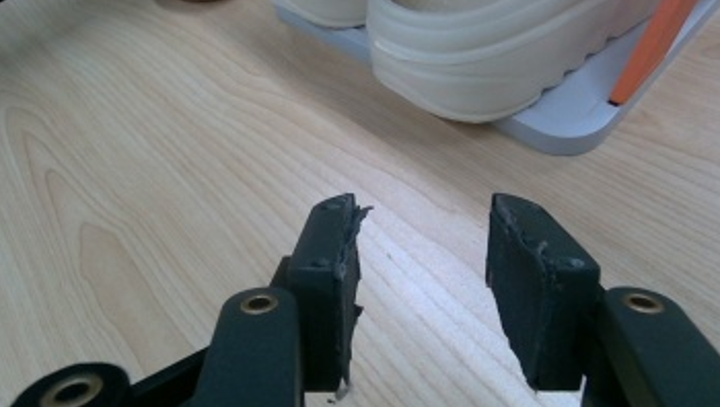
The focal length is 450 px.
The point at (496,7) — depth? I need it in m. 0.16
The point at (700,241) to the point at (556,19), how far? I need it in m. 0.10
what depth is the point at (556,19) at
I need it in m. 0.17
